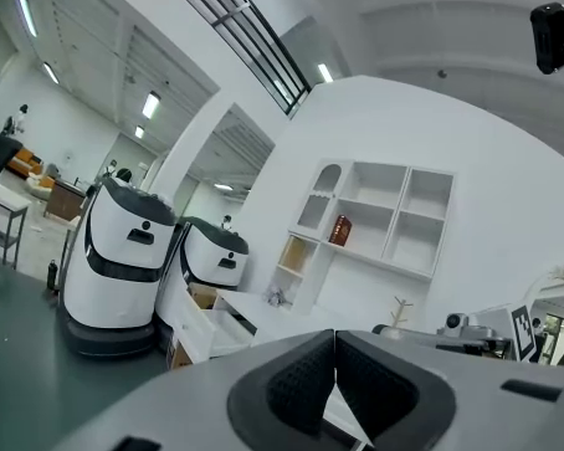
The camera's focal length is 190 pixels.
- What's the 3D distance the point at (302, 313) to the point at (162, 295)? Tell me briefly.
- Around 1112 mm.
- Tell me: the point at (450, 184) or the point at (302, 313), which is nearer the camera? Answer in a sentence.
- The point at (450, 184) is closer.
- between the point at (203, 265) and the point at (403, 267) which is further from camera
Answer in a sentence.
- My answer is the point at (203, 265).
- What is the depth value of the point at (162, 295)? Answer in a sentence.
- It's 1386 mm away.
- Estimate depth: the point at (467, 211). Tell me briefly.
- Around 832 mm.
